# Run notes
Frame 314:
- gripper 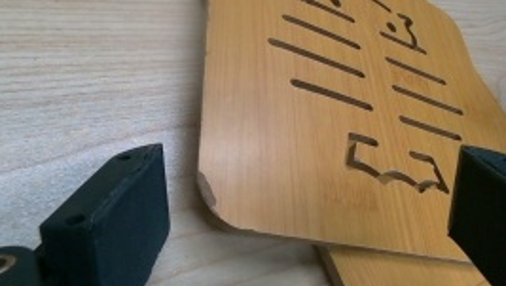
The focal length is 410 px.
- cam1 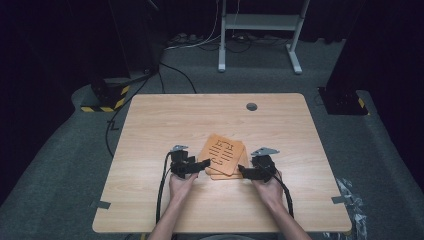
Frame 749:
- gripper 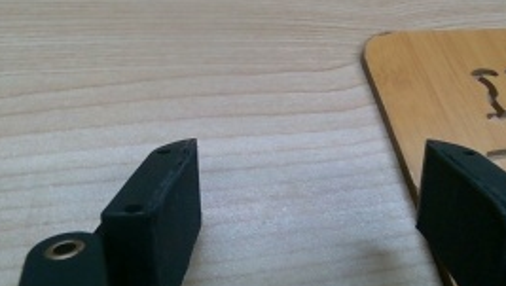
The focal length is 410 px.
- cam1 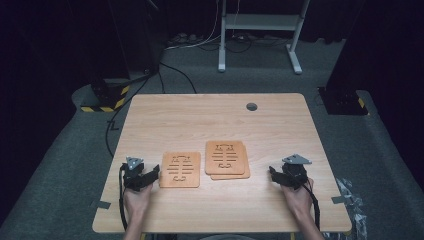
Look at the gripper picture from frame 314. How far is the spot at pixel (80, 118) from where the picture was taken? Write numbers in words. eleven centimetres
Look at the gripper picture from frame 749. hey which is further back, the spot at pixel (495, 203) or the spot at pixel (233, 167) the spot at pixel (233, 167)
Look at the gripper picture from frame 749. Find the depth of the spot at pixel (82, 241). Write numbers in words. seven centimetres
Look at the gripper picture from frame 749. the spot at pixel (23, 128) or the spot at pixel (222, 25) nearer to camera the spot at pixel (23, 128)
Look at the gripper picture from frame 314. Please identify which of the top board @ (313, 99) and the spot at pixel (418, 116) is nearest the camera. the top board @ (313, 99)
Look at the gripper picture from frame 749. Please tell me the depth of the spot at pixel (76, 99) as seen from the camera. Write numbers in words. thirteen centimetres
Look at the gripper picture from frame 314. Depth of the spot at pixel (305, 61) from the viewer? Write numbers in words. fourteen centimetres
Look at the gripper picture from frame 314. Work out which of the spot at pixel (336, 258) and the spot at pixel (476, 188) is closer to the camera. the spot at pixel (476, 188)
